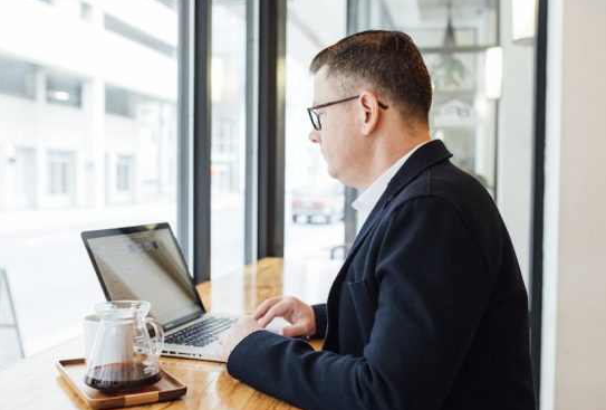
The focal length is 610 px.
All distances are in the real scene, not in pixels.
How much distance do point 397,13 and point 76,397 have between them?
10.9 ft

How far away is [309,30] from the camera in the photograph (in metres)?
3.63

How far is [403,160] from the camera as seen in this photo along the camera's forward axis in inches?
46.8

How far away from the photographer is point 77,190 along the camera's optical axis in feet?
5.53

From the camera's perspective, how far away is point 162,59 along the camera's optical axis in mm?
2179

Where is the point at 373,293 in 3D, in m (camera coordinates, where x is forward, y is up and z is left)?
(1.03, -0.15, -0.12)

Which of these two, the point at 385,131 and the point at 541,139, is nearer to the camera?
the point at 385,131

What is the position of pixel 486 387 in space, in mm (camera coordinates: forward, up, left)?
(1022, -300, -302)

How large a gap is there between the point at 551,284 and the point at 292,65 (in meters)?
1.81

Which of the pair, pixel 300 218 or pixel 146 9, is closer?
pixel 146 9

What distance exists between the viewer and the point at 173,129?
2.28 meters

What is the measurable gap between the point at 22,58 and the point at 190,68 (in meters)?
0.91

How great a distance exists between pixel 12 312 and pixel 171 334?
15.4 inches

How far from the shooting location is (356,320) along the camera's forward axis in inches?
43.4

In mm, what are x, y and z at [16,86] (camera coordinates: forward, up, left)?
(1450, 283, 687)

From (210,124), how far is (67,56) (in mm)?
777

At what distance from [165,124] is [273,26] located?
114 cm

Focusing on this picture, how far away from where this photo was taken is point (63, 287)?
164 cm

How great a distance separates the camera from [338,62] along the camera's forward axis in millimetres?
1253

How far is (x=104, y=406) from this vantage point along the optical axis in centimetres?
100

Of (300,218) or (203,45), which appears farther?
(300,218)

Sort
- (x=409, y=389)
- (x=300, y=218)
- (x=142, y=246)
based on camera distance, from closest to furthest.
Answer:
(x=409, y=389) → (x=142, y=246) → (x=300, y=218)

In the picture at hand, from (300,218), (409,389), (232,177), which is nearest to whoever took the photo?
(409,389)
